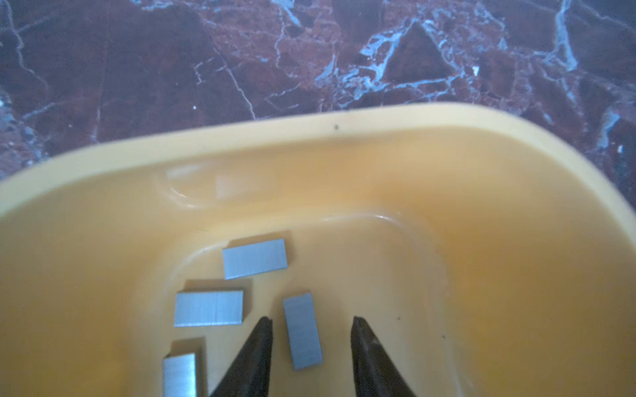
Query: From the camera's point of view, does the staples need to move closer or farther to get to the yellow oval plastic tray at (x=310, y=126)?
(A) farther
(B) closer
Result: B
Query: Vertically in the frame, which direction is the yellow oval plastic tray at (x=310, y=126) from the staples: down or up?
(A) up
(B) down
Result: A
